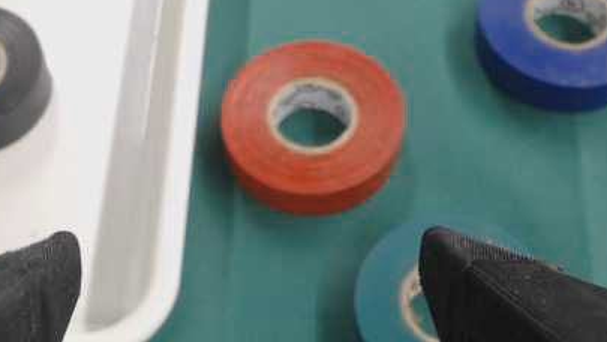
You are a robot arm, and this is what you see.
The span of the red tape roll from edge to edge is 0.073 meters.
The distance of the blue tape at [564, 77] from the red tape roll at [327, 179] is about 0.108 meters.
